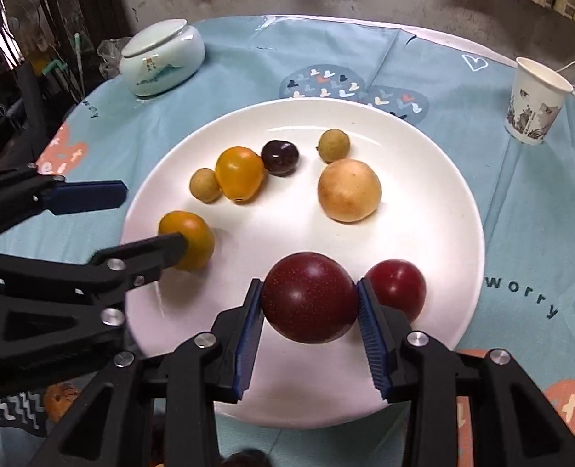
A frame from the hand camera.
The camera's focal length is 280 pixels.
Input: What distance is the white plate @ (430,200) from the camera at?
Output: Roughly 18.6 centimetres.
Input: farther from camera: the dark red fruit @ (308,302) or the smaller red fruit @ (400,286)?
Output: the smaller red fruit
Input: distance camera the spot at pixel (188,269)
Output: 18.4 centimetres or so.
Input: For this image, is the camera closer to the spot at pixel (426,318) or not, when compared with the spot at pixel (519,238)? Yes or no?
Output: Yes.
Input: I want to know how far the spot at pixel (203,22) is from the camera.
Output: Somewhere near 48.4 centimetres.
